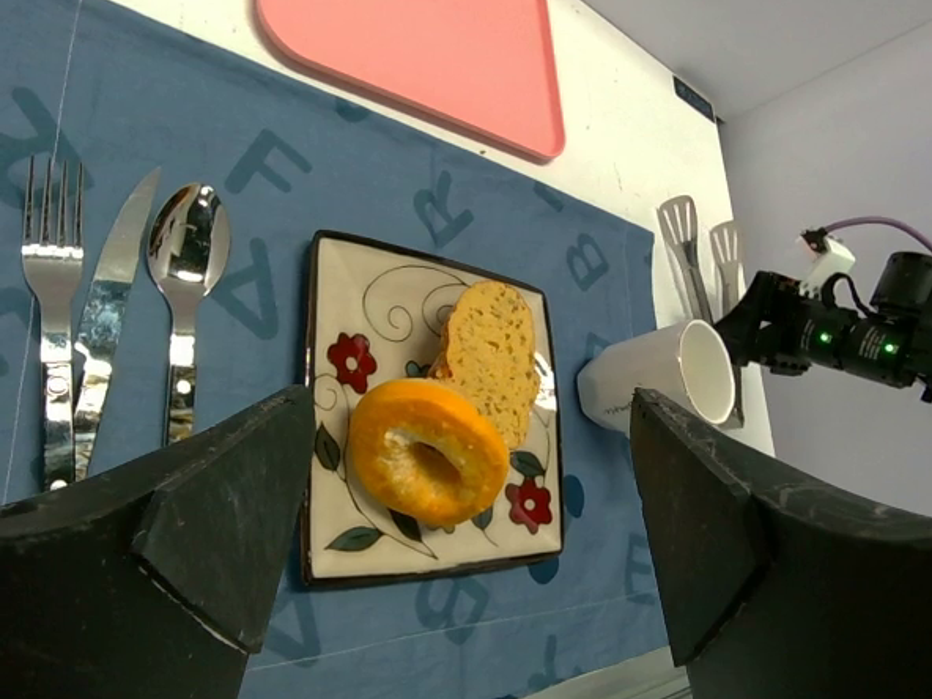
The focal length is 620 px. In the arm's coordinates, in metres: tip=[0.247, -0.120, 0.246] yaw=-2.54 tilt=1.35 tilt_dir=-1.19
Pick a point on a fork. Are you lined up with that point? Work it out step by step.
Fork: pixel (57, 326)
Spot straight below the gripper: (161, 487)
Offset right in the image ≈ -0.060 m
Offset up in the image ≈ 0.068 m
Image right, in the arm's axes = (cos(yaw), sin(yaw)) = (cos(-2.54), sin(-2.54)) = (-0.824, -0.566)
Image up, in the arm's axes = (-sin(yaw), cos(yaw)) = (0.566, -0.824)
Move = offset right × image right + offset up × image up = -0.060 × (-0.824, -0.566) + 0.068 × (0.566, -0.824) = (0.088, -0.022) m
Goal = tip + move = (0.247, -0.120) + (0.088, -0.022) = (0.335, -0.142) m
Length of the move = √(0.088² + (-0.022)²) = 0.091 m
Lined up (within 0.02 m)? 0.091 ≥ 0.02, so no
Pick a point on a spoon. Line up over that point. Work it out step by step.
Spoon: pixel (186, 255)
Spot straight below the gripper: (161, 487)
Offset right in the image ≈ -0.014 m, after correcting for the viewing angle (in raw pixels, the point is right of the landing spot)
Offset up in the image ≈ 0.120 m
Image right, in the arm's axes = (cos(yaw), sin(yaw)) = (cos(-2.54), sin(-2.54)) = (-0.824, -0.566)
Image up, in the arm's axes = (-sin(yaw), cos(yaw)) = (0.566, -0.824)
Move = offset right × image right + offset up × image up = -0.014 × (-0.824, -0.566) + 0.120 × (0.566, -0.824) = (0.079, -0.091) m
Goal = tip + move = (0.247, -0.120) + (0.079, -0.091) = (0.326, -0.211) m
Length of the move = √(0.079² + (-0.091)²) = 0.121 m
Already lined up (within 0.02 m)? 0.121 ≥ 0.02, so no
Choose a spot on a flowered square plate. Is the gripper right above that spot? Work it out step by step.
Flowered square plate: pixel (394, 288)
Spot straight below the gripper: (161, 487)
Offset right in the image ≈ 0.118 m
Offset up in the image ≈ 0.142 m
Image right, in the arm's axes = (cos(yaw), sin(yaw)) = (cos(-2.54), sin(-2.54)) = (-0.824, -0.566)
Image up, in the arm's axes = (-sin(yaw), cos(yaw)) = (0.566, -0.824)
Move = offset right × image right + offset up × image up = 0.118 × (-0.824, -0.566) + 0.142 × (0.566, -0.824) = (-0.017, -0.184) m
Goal = tip + move = (0.247, -0.120) + (-0.017, -0.184) = (0.230, -0.304) m
Length of the move = √((-0.017)² + (-0.184)²) = 0.185 m
Lined up (within 0.02 m)? 0.185 ≥ 0.02, so no
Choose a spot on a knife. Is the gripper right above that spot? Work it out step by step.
Knife: pixel (104, 317)
Spot straight below the gripper: (161, 487)
Offset right in the image ≈ -0.042 m
Offset up in the image ≈ 0.079 m
Image right, in the arm's axes = (cos(yaw), sin(yaw)) = (cos(-2.54), sin(-2.54)) = (-0.824, -0.566)
Image up, in the arm's axes = (-sin(yaw), cos(yaw)) = (0.566, -0.824)
Move = offset right × image right + offset up × image up = -0.042 × (-0.824, -0.566) + 0.079 × (0.566, -0.824) = (0.079, -0.041) m
Goal = tip + move = (0.247, -0.120) + (0.079, -0.041) = (0.326, -0.161) m
Length of the move = √(0.079² + (-0.041)²) = 0.089 m
Lined up (within 0.02 m)? 0.089 ≥ 0.02, so no
